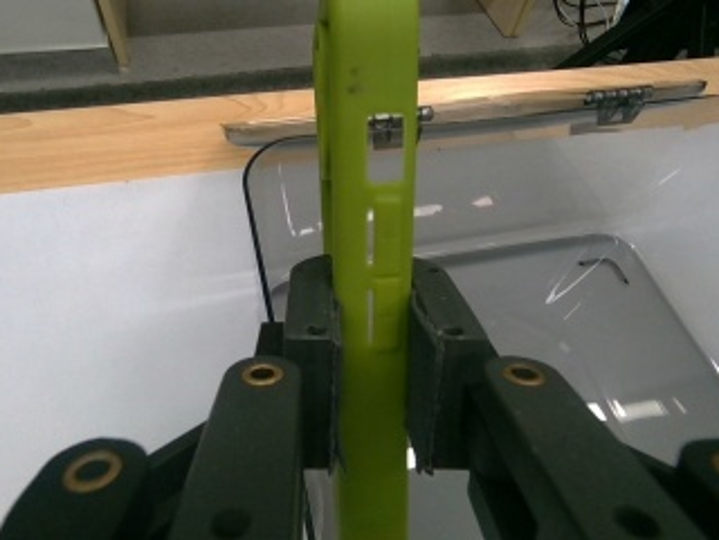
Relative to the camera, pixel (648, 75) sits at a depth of 446 mm.
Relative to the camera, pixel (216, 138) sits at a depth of 334 mm.
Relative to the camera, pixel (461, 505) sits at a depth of 209 mm.
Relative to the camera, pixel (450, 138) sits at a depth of 207 mm.
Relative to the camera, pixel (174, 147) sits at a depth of 325 mm.
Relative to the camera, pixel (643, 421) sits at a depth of 246 mm.
